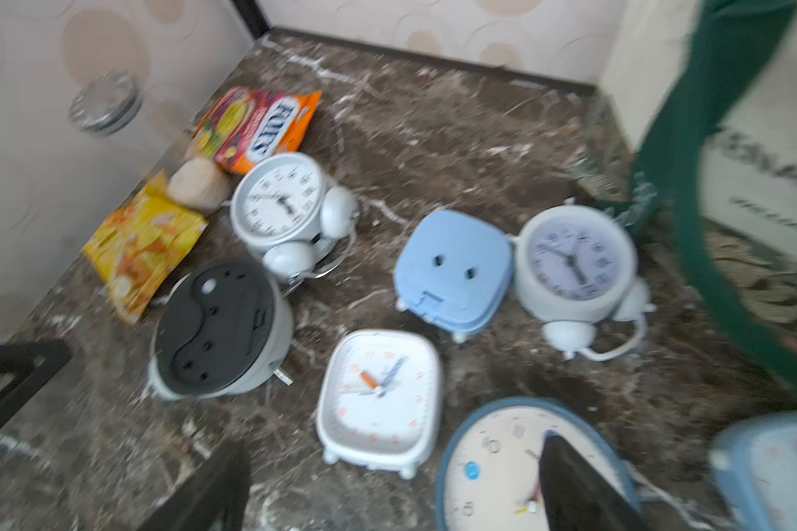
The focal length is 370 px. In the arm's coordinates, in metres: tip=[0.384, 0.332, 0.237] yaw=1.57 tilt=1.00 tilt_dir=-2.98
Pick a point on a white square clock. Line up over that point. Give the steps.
White square clock: pixel (379, 393)
Where the gripper would land: (461, 469)
Error right in the image ≈ -0.058 m
Error up in the image ≈ 0.048 m
Image right, in the arm's axes = (cos(yaw), sin(yaw)) = (cos(1.57), sin(1.57)) = (0.001, 1.000)
Image up, in the arm's axes = (-sin(yaw), cos(yaw)) = (-1.000, 0.001)
Move = error right × image right + error up × image up = -0.058 × (0.001, 1.000) + 0.048 × (-1.000, 0.001) = (-0.048, -0.058) m
New position = tip + move = (0.384, 0.332) + (-0.048, -0.058) = (0.336, 0.274) m
Length of the move = √((-0.048)² + (-0.058)²) = 0.075 m
Lined up before moving (within 0.02 m)? 0.075 ≥ 0.02, so no
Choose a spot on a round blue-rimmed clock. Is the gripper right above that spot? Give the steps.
Round blue-rimmed clock: pixel (497, 486)
Where the gripper would land: (461, 469)
Error right in the image ≈ 0.022 m
Error up in the image ≈ -0.009 m
Image right, in the arm's axes = (cos(yaw), sin(yaw)) = (cos(1.57), sin(1.57)) = (0.001, 1.000)
Image up, in the arm's axes = (-sin(yaw), cos(yaw)) = (-1.000, 0.001)
Move = error right × image right + error up × image up = 0.022 × (0.001, 1.000) + (-0.009) × (-1.000, 0.001) = (0.009, 0.022) m
New position = tip + move = (0.384, 0.332) + (0.009, 0.022) = (0.393, 0.354) m
Length of the move = √(0.009² + 0.022²) = 0.024 m
Lined up (within 0.02 m)? 0.024 ≥ 0.02, so no
